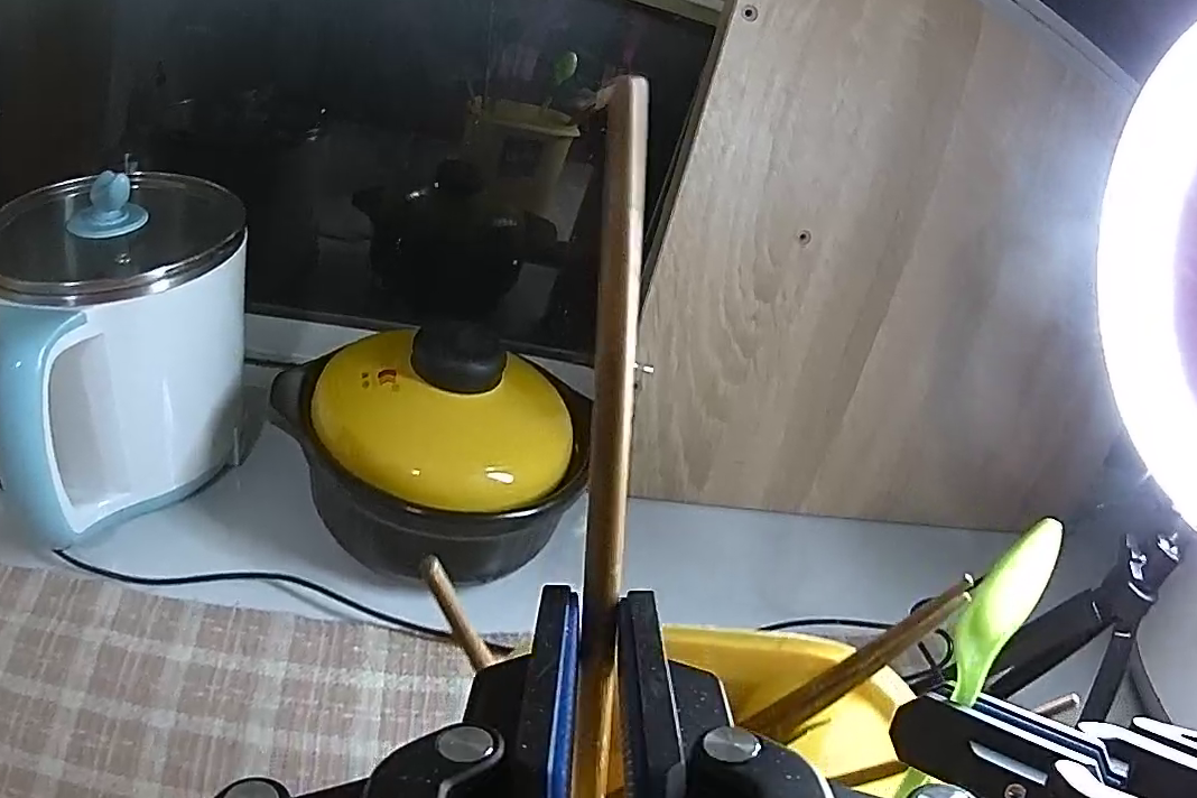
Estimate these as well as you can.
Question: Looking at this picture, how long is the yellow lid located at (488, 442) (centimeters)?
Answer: 14.0 centimeters

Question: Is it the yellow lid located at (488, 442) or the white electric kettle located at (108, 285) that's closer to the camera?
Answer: the white electric kettle

